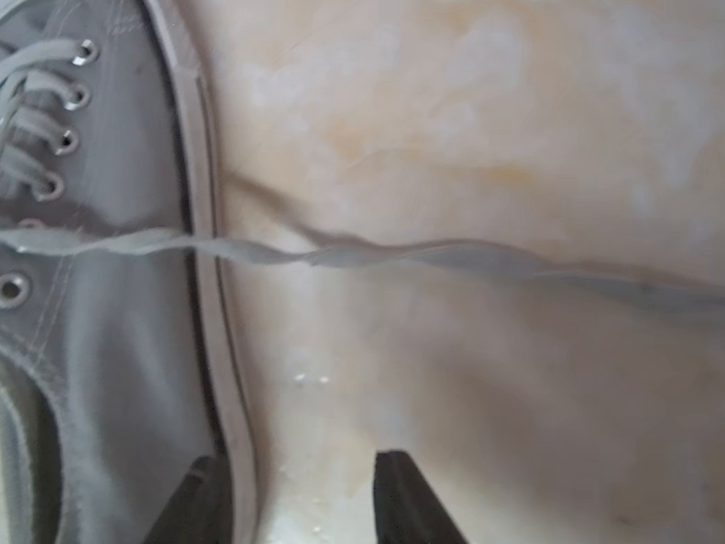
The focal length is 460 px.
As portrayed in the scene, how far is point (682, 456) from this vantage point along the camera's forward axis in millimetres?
152

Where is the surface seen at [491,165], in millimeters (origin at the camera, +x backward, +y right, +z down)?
(-164, 43, -35)

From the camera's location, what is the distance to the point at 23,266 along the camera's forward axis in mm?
123

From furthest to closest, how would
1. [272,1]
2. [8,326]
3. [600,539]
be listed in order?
[272,1] > [600,539] > [8,326]

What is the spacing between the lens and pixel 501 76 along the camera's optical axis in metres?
0.166

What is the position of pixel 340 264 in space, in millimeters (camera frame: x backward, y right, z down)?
(-168, -9, -3)

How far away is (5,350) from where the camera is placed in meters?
0.117

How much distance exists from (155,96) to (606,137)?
15.2cm

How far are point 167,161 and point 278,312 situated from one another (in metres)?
0.064

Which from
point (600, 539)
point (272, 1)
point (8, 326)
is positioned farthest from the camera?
point (272, 1)

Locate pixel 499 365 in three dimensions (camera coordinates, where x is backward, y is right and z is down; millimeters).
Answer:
(-159, 42, 27)

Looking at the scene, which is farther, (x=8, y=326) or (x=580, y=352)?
(x=580, y=352)

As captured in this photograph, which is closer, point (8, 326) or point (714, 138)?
point (8, 326)

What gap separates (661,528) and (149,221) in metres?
0.172

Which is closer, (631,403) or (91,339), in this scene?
(91,339)

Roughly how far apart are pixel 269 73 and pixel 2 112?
0.098 metres

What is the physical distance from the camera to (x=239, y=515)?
15.0 cm

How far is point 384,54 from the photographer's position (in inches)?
6.79

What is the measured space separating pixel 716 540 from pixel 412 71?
0.158m

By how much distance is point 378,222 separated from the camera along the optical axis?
16.8cm

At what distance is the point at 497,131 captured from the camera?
0.541 feet

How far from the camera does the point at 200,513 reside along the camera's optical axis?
0.082m

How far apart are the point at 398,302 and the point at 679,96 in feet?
0.351
